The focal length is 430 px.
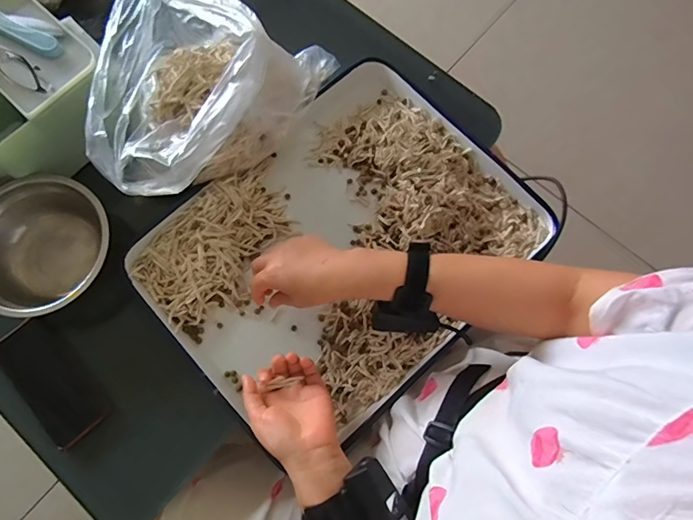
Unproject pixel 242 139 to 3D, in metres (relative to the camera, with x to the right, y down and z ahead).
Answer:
(-0.128, -0.146, 0.524)

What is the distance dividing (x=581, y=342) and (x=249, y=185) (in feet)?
1.329

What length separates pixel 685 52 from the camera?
1169mm

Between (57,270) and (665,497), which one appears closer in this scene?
(665,497)

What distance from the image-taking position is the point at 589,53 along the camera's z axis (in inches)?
49.35

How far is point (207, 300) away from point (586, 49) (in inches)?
48.73

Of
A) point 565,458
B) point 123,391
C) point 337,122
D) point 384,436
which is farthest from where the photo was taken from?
point 337,122

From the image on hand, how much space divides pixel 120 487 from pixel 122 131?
405 mm

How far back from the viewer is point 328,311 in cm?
52.7

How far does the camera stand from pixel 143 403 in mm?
528

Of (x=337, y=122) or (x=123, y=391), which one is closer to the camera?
(x=123, y=391)

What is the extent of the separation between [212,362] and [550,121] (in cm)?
120.8

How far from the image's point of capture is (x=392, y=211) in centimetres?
55.4

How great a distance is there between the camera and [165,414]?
534 millimetres

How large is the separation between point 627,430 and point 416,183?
0.380m

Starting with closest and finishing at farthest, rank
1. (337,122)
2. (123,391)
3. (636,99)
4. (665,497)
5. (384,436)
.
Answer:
(665,497), (384,436), (123,391), (337,122), (636,99)

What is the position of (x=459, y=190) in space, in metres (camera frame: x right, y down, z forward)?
(0.143, -0.088, 0.566)

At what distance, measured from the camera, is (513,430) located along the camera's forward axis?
331 mm

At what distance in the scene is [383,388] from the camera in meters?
0.497

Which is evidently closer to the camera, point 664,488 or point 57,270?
point 664,488

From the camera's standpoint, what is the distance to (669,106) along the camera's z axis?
4.059ft

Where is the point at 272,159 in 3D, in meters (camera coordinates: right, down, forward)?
(-0.104, -0.136, 0.586)

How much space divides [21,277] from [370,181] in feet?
1.521
